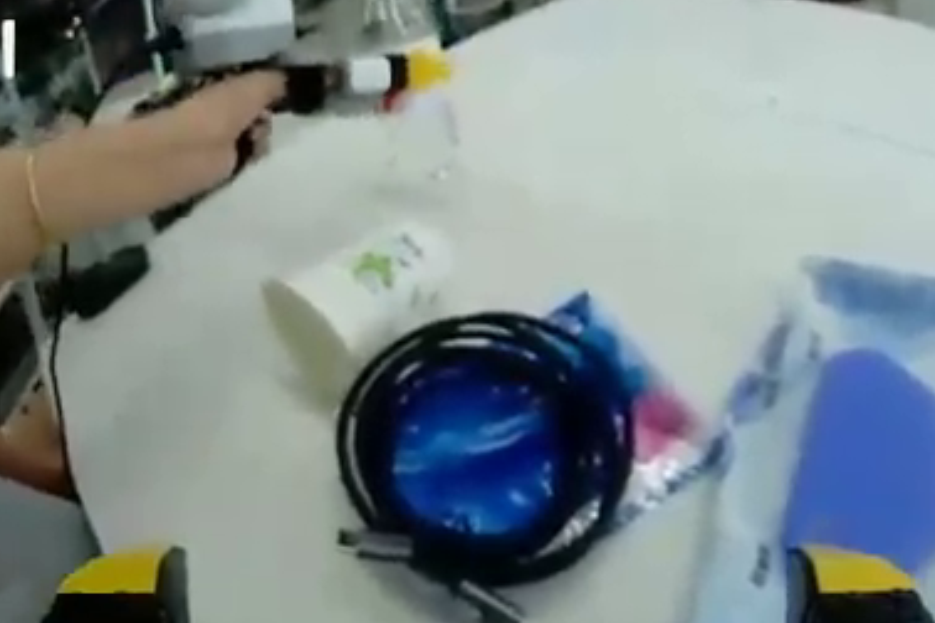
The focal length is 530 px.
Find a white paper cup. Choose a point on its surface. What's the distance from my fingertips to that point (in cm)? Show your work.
Where the fingertips would meet: pixel (524, 540), depth ≈ 12.8 cm
White paper cup: pixel (367, 292), depth ≈ 24.4 cm
Forward = object depth - fingertip depth = 24.4 - 12.8 = 11.6 cm
Right of the fingertips ≈ -6.5 cm
Down from the fingertips ≈ -7.1 cm
Straight-line distance = √(forward² + right² + down²) = √(11.6² + (-6.5)² + (-7.1)²) = 15.1 cm
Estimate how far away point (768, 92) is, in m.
0.408
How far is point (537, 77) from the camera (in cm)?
54.2
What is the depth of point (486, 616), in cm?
14.5
